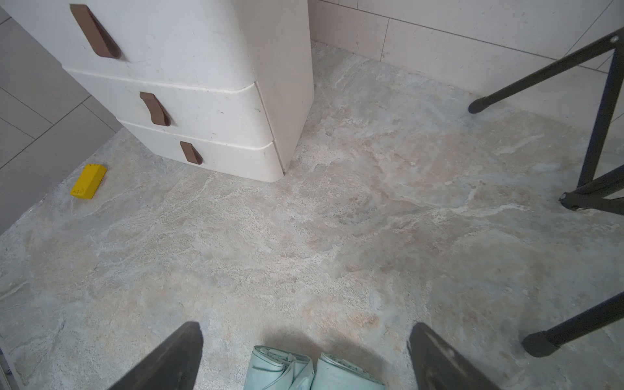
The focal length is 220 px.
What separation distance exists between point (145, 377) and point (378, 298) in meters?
0.253

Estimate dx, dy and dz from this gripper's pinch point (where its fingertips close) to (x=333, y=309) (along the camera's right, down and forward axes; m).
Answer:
(0.038, 0.068, 0.174)

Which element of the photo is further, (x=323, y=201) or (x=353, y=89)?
(x=353, y=89)

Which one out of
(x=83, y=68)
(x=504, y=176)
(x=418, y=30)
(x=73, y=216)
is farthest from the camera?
(x=73, y=216)

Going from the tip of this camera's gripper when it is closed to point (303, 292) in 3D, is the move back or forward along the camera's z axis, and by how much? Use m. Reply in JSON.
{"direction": "forward", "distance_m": 0.188}

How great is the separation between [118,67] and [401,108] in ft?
1.285

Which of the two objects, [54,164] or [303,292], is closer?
[303,292]

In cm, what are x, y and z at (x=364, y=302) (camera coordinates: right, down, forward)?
(7.6, 11.0, 26.8)

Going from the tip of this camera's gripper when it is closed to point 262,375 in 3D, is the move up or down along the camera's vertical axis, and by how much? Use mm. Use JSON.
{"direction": "down", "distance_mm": 105}

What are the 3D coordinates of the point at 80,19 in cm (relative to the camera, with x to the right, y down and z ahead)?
(-18.7, -14.8, 18.4)

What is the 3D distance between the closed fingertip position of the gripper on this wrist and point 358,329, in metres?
0.194

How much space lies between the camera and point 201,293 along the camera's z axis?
0.986ft

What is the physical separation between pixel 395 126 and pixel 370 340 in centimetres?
30.0

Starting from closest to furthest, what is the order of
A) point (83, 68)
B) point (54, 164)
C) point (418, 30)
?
point (83, 68)
point (418, 30)
point (54, 164)

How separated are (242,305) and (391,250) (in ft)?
0.680

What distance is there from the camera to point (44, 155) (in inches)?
16.99

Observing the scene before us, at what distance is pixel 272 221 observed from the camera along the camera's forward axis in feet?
1.079

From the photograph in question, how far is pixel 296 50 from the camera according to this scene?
0.915ft

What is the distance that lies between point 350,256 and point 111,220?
40.0cm

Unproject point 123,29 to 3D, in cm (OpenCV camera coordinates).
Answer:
(-15.2, -14.0, 18.5)

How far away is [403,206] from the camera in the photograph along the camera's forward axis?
0.308 m

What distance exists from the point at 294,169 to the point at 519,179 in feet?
1.046

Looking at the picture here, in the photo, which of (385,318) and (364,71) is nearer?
(385,318)

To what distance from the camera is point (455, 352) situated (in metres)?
0.073

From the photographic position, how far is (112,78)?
9.72 inches

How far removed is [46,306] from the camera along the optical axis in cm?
32.4

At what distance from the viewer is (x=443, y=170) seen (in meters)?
0.320
